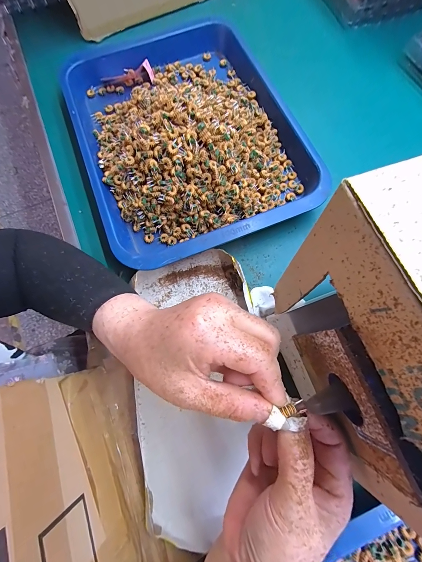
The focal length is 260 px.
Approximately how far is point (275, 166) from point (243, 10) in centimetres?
39.1

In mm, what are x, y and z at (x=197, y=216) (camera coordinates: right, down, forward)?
(-17, -84, 334)

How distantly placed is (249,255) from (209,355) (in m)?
0.218

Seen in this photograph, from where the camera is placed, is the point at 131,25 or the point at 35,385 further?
the point at 131,25

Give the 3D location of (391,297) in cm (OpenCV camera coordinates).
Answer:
(7.7, 0.7, 11.0)

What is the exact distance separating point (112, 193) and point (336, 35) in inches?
19.74

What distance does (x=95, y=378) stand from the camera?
11.10 inches

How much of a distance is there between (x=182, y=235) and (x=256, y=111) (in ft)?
0.767

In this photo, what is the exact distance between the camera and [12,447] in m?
0.165

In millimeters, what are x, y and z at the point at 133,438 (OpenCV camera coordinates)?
(-85, 172, 280)

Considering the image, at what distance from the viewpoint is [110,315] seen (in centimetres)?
20.7

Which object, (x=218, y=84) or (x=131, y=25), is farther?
(x=131, y=25)

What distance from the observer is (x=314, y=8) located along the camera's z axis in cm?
48.9

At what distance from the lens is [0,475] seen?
15.0 centimetres

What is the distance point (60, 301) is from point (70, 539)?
0.579 ft

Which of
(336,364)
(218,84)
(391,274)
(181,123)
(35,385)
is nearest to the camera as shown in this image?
(391,274)

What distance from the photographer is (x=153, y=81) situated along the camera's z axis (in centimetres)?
42.8

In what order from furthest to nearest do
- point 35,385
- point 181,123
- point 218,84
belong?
point 218,84, point 181,123, point 35,385

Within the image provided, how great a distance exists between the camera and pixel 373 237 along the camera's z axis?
0.364 feet

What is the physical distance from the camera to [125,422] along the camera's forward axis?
0.284 m

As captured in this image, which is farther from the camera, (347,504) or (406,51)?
(406,51)

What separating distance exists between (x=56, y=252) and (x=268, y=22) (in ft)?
1.932

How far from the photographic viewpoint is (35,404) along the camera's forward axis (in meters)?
0.193
